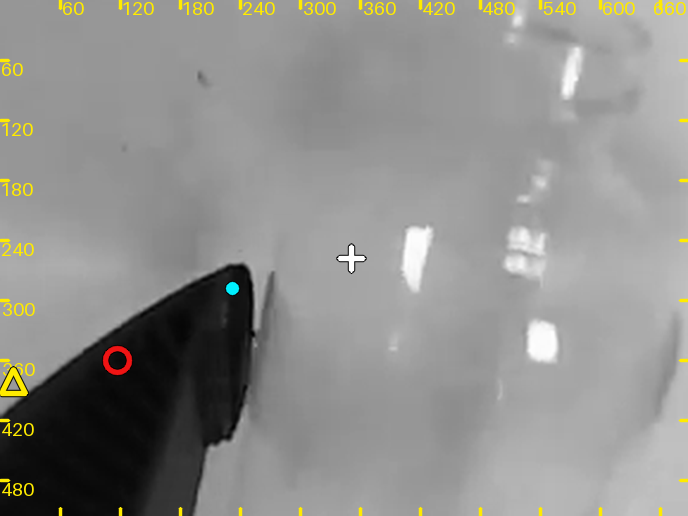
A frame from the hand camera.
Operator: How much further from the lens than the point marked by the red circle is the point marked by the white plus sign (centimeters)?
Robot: 2.2cm
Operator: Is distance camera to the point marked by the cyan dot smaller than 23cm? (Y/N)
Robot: Y
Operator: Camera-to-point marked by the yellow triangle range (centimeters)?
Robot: 14.3cm
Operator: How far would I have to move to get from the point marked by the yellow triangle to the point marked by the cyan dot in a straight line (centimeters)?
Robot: 3.7cm
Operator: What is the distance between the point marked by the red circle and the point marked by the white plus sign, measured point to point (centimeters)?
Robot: 3.5cm
